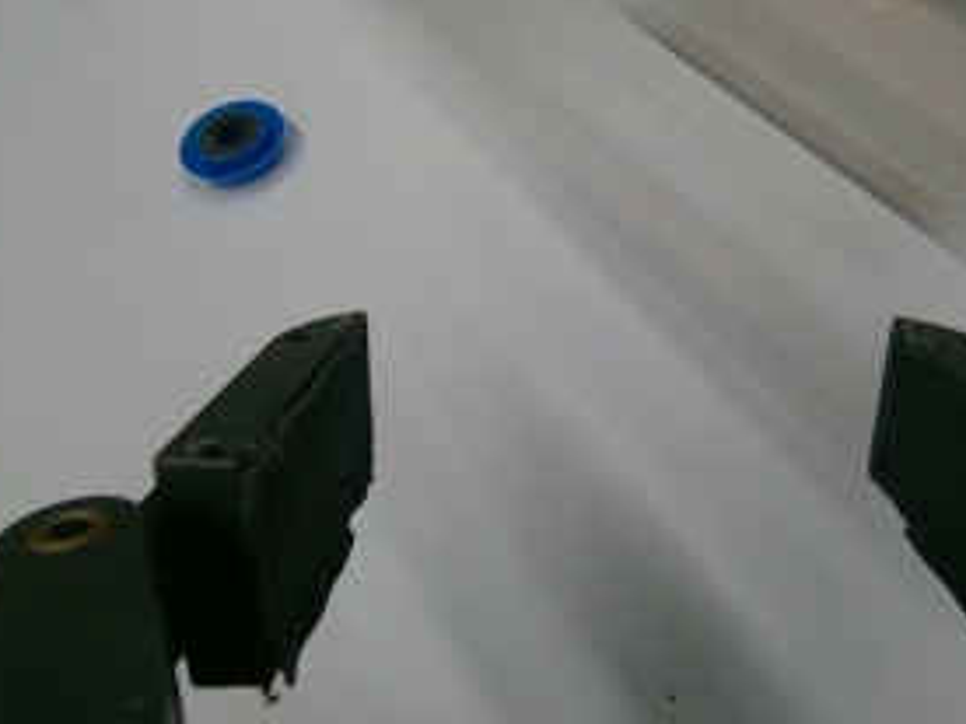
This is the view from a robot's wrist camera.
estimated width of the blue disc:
29 mm
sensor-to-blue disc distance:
214 mm
